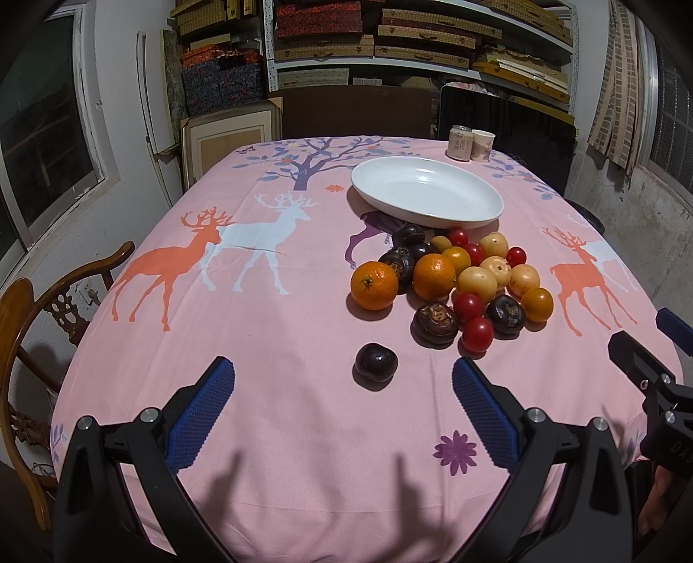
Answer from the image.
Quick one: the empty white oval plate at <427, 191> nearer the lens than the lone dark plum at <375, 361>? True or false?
False
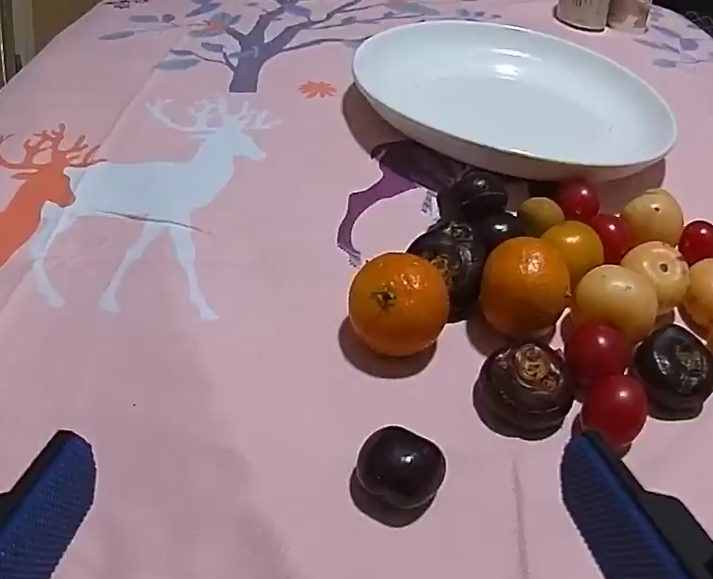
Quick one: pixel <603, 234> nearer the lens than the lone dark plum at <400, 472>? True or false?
False
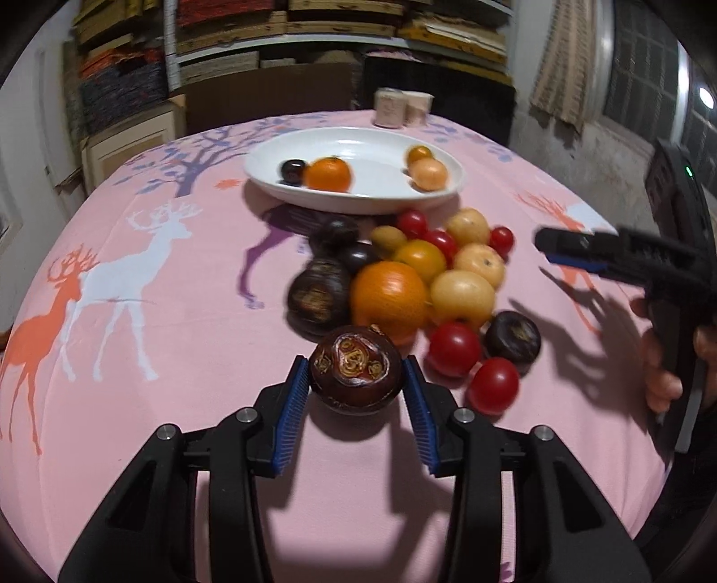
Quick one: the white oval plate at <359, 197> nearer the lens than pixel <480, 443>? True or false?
False
